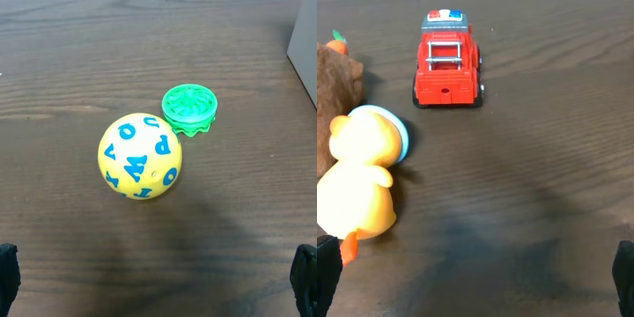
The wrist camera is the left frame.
- The green disc toy near column 188, row 108 — how wide is it in reality? [centimetres] Answer in JSON.
- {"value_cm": 4.9}
- Tell me the distance from the viewpoint to the green disc toy near column 188, row 108. [centimetres] Answer in JSON.
- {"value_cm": 26.6}
